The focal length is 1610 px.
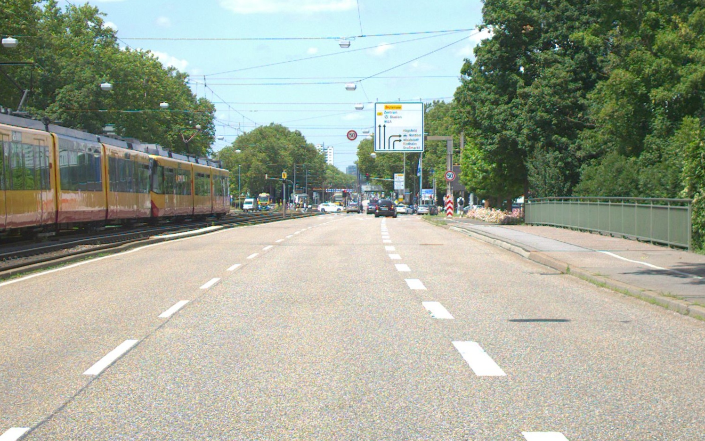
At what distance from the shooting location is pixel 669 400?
38.9 feet

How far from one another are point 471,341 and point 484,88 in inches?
2449

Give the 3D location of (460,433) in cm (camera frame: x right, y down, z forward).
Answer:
(67, 133, 1012)

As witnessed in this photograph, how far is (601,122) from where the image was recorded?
243 feet

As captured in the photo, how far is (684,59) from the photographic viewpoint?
6401cm

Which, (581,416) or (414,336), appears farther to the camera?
(414,336)

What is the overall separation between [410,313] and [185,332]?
141 inches

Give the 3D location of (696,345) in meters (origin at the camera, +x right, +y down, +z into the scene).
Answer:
(3.47, 1.25, 16.33)

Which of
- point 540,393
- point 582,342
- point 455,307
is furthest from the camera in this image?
point 455,307

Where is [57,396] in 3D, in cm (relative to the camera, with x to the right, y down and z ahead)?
(-212, 126, 1161)

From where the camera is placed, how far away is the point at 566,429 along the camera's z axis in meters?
10.2

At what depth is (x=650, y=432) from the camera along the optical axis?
33.3ft

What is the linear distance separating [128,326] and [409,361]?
4337 mm

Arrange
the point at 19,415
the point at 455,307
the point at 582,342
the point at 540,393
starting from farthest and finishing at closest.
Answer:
the point at 455,307
the point at 582,342
the point at 540,393
the point at 19,415

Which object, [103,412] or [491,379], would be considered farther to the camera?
[491,379]

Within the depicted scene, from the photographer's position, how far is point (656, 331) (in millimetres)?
17573

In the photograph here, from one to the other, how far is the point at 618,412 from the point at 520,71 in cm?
6714

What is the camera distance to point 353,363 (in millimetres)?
14016

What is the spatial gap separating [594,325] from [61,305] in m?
6.81

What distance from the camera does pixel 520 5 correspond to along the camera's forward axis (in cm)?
7592

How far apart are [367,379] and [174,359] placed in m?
2.23

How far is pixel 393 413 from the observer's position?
436 inches

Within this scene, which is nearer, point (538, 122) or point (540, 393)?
point (540, 393)
